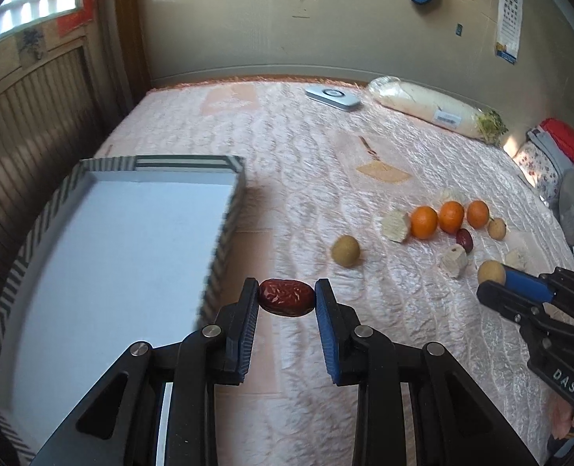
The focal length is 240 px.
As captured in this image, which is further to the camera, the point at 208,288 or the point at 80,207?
the point at 80,207

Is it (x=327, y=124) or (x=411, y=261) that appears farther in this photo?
(x=327, y=124)

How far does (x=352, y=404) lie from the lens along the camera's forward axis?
0.127 metres

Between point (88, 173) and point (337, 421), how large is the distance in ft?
1.171

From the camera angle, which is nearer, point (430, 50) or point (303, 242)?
point (303, 242)

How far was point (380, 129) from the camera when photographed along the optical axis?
1.136 ft

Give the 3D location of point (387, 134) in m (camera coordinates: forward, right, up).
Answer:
(0.341, 0.162, 0.157)

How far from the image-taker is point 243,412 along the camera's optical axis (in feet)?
0.399

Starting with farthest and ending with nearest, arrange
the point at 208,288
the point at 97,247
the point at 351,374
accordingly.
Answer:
1. the point at 97,247
2. the point at 208,288
3. the point at 351,374

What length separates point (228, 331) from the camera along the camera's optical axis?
0.078 m

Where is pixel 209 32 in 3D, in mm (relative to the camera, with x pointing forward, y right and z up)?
(481, -216, 561)

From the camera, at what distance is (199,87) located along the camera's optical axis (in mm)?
439

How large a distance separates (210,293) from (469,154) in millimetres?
472

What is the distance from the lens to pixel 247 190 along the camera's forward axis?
240 mm

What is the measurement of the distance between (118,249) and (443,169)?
41.5cm

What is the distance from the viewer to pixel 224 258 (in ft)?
0.571

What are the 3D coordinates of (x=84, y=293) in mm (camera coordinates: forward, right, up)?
(154, -178, -55)

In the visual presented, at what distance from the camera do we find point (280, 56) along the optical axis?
22.54 inches

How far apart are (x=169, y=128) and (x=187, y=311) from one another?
0.296 m

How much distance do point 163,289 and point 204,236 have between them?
5.8cm

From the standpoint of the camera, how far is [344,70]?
61.9 cm

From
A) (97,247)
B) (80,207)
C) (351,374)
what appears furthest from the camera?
(80,207)

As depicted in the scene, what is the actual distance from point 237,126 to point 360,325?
1.063 feet
